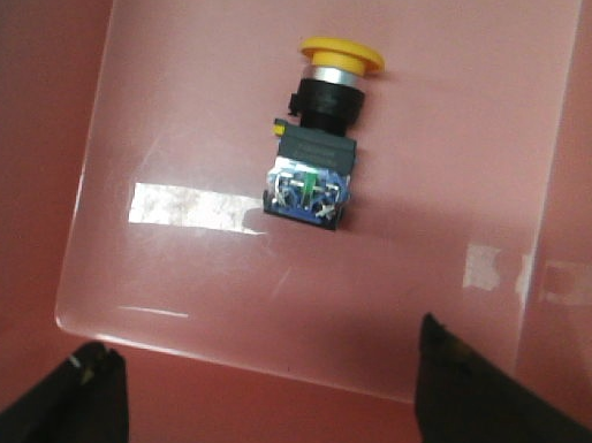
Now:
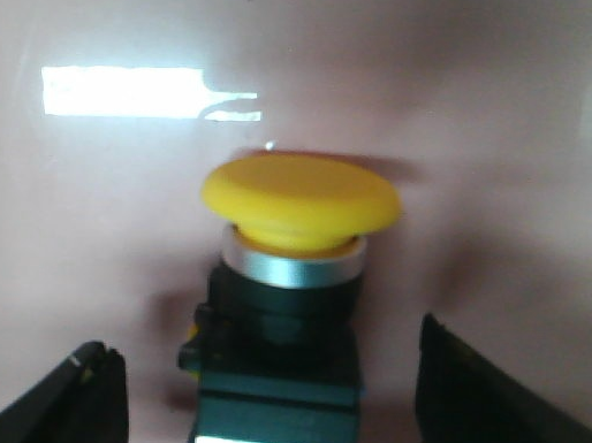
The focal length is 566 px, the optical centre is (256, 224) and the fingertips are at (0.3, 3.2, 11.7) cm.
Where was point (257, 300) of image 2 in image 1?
[316, 89]
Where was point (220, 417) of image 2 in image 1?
[290, 147]
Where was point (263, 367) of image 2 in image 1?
[313, 128]
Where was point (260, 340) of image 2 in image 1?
[315, 113]
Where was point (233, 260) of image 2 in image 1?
[307, 75]
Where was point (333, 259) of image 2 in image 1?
[354, 75]
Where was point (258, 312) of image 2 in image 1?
[316, 95]
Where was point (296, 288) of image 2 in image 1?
[336, 83]
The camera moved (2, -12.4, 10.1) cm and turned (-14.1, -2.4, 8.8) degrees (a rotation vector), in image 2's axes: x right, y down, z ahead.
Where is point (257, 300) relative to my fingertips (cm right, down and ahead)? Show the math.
In image 1: (316, 89)
Lens distortion: small
Corrected for the turn = (316, 89) rotated by (14.1, 2.4, -8.8) degrees = (312, -82)
Parallax in y = -82 - 300 = -382 px
Pixels from centre = -82 - 224 = -306 px
Depth = (focal length × move down - pixels from centre × move ahead) / parallax = (566 × (-12.4) - (-306) × 10.1) / (-382) = (-7018.4 - (-3090.6)) / (-382) = -3927.8 / (-382) = 10.3 cm
Right of the camera = (x - centre x) × depth / focal length = (257 - 256) × 10.3 / 566 = 0.0 cm
Down from the camera = (y - centre y) × depth / focal length = (300 - 224) × 10.3 / 566 = 1.4 cm
From the fingertips = (right, down, depth) - fingertips = (0.0, 1.4, 10.3) - (0.3, 3.2, 11.7) = (-0.3, -1.8, -1.4) cm
Between the fingers? no
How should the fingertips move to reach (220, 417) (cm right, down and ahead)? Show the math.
In image 1: (290, 147)
Lens distortion: small
Corrected for the turn = (290, 147) rotated by (14.1, 2.4, -8.8) degrees = (293, -10)
Parallax in y = -10 - 417 = -427 px
Pixels from centre = -10 - 224 = -234 px
Depth = (focal length × move down - pixels from centre × move ahead) / parallax = (566 × (-12.4) - (-234) × 10.1) / (-427) = (-7018.4 - (-2363.4)) / (-427) = -4655 / (-427) = 10.9 cm
Right of the camera = (x - centre x) × depth / focal length = (220 - 256) × 10.9 / 566 = -0.7 cm
Down from the camera = (y - centre y) × depth / focal length = (417 - 224) × 10.9 / 566 = 3.7 cm
From the fingertips = (right, down, depth) - fingertips = (-0.7, 3.7, 10.9) - (0.3, 3.2, 11.7) = (-1.0, 0.5, -0.8) cm
Between the fingers? yes
